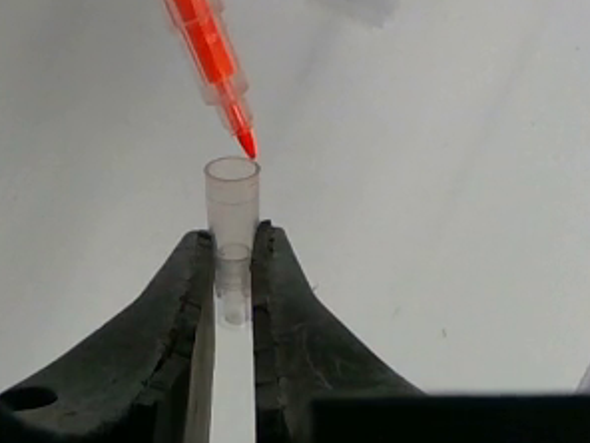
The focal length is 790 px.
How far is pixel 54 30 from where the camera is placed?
0.863 feet

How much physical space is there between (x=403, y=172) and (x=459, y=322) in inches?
4.83

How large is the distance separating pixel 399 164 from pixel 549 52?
11.9cm

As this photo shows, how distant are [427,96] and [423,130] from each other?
0.059ft

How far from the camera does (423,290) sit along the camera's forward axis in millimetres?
446

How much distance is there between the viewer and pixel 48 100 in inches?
10.68

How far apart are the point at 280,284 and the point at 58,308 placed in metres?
0.214

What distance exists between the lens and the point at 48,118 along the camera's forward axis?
27.4 centimetres

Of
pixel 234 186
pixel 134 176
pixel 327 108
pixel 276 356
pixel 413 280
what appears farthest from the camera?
pixel 413 280

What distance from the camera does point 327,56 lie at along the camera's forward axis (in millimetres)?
341

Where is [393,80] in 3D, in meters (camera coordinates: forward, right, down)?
(0.371, 0.047, -0.067)

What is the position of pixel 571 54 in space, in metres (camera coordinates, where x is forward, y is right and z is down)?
(0.451, 0.159, -0.096)

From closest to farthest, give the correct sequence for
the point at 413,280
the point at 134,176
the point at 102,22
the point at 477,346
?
the point at 102,22, the point at 134,176, the point at 413,280, the point at 477,346

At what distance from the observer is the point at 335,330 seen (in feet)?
0.316

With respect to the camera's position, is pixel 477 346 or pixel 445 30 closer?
pixel 445 30

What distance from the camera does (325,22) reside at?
33.4 centimetres

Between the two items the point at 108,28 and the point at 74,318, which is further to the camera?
the point at 74,318

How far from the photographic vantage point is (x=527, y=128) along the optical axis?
0.451m

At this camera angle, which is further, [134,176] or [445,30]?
[445,30]

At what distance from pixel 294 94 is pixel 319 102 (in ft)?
0.051

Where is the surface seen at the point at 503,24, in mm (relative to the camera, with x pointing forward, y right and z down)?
(405, 108, -102)

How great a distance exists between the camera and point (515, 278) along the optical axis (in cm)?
50.0
